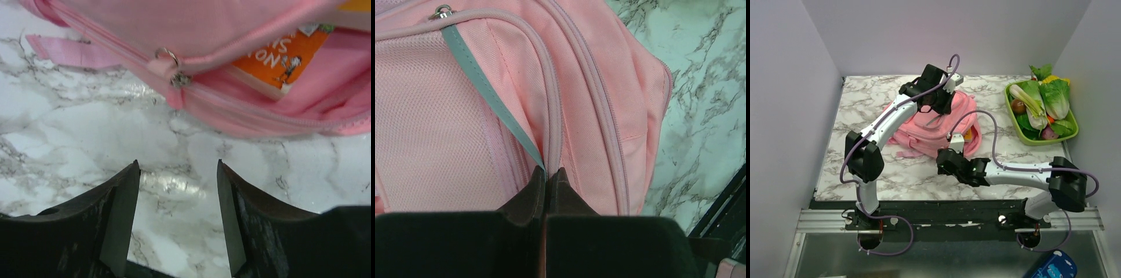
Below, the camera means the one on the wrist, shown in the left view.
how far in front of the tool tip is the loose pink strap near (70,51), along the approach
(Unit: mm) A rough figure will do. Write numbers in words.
One hundred fifty-six millimetres
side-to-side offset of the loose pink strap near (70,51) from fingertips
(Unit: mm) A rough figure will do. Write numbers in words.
Left: one hundred twenty-three millimetres
